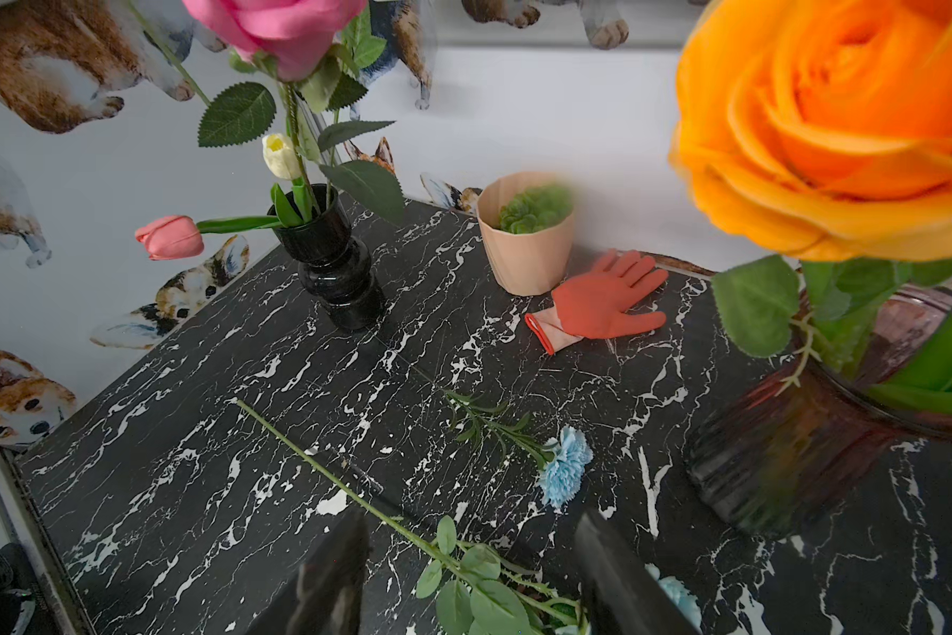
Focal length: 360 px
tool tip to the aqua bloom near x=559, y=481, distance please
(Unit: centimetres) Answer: 27.0
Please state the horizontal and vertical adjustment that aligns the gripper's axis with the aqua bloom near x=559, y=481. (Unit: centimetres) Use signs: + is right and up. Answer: 8.0, -18.6
